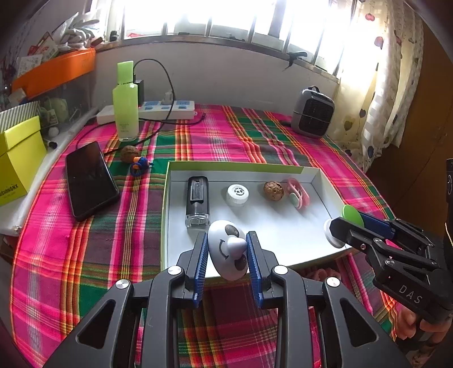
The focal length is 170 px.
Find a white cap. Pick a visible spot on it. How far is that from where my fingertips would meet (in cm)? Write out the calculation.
Where the fingertips would meet: pixel (226, 237), depth ≈ 13.1 cm
White cap: pixel (237, 193), depth ≈ 21.4 cm
Ahead = object depth - fingertip depth = 21.4 - 13.1 = 8.3 cm
Right of the fingertips ≈ 1.4 cm
Down from the fingertips ≈ -3.3 cm
Straight-line distance = √(ahead² + right² + down²) = √(8.3² + 1.4² + (-3.3)²) = 9.0 cm
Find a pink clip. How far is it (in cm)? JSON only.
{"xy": [297, 194], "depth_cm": 23.6}
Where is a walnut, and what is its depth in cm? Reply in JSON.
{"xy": [273, 190], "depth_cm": 22.6}
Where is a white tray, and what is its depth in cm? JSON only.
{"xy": [325, 194], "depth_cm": 25.3}
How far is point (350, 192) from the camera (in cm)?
30.2
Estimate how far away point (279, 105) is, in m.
0.59
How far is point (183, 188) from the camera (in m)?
0.23
